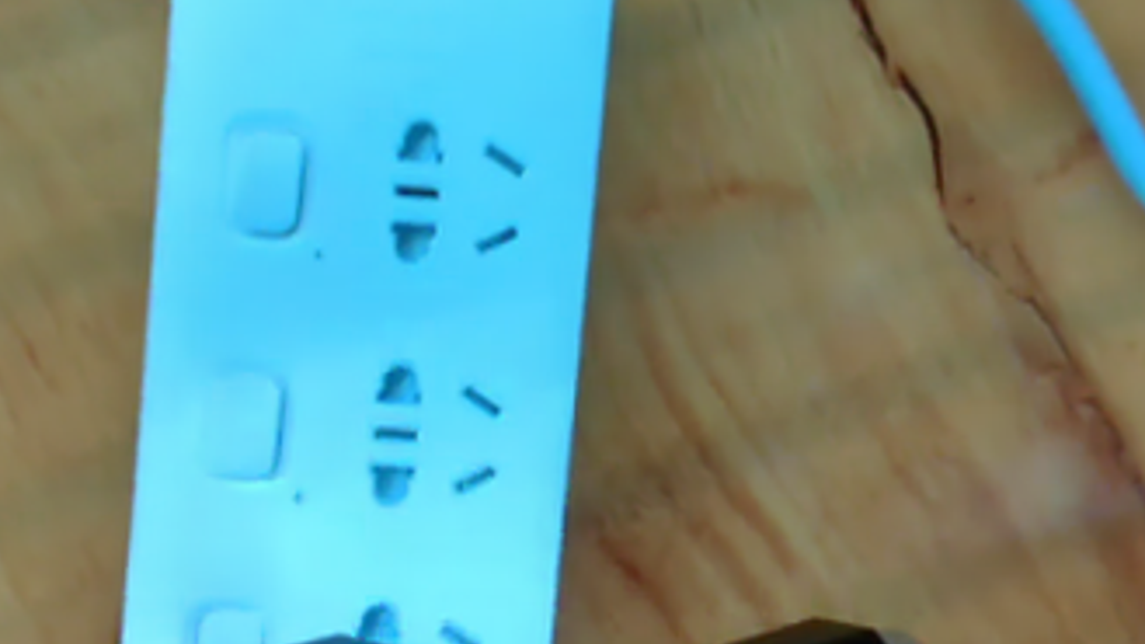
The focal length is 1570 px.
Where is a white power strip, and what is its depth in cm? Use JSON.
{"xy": [391, 22], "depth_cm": 26.4}
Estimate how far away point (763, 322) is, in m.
0.302
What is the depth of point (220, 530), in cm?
27.0
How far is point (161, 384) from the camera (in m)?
0.268
